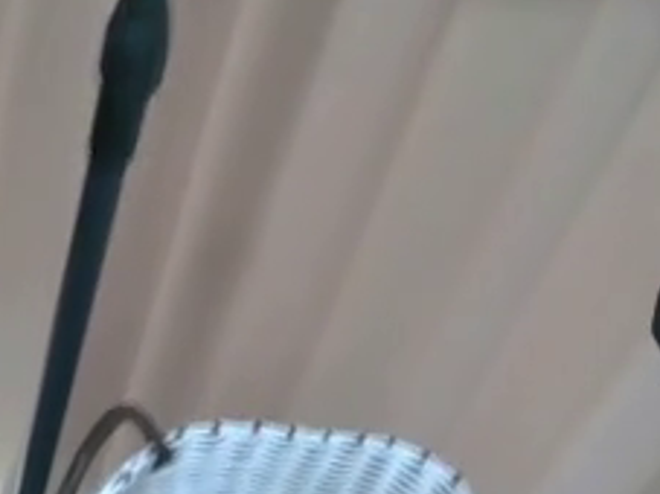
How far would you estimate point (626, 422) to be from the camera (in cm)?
101.2

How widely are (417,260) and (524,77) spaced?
202 millimetres

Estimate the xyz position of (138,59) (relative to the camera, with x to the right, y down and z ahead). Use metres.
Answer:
(-0.094, -0.092, 0.470)

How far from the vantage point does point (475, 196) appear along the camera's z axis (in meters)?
0.892

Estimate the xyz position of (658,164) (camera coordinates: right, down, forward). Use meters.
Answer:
(0.284, -0.070, 0.854)

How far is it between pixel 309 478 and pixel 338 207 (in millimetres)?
253

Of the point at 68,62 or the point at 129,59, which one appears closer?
the point at 129,59

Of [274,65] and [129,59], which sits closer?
[129,59]

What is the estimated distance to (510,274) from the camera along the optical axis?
0.929 m

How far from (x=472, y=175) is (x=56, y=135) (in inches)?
14.76

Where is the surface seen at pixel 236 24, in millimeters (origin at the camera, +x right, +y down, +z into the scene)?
(-76, -179, 787)

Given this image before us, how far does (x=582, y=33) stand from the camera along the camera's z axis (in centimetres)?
80.8

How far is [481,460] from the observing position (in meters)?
1.063

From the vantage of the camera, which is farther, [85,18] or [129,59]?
[85,18]

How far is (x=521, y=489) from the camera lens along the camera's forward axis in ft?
3.556

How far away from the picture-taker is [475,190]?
0.889 metres

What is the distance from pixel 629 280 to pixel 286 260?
0.323 m

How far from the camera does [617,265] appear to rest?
90.6cm

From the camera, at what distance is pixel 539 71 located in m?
0.826

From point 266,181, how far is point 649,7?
34.9 cm

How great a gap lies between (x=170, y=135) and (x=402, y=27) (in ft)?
0.721
